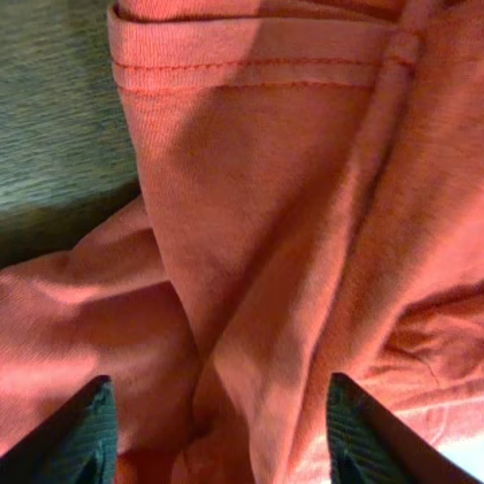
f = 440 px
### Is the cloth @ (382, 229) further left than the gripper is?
Nope.

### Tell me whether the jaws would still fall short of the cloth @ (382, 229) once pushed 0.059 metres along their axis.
Nope.

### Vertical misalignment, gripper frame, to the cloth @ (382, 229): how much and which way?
Up by 0.021 metres.

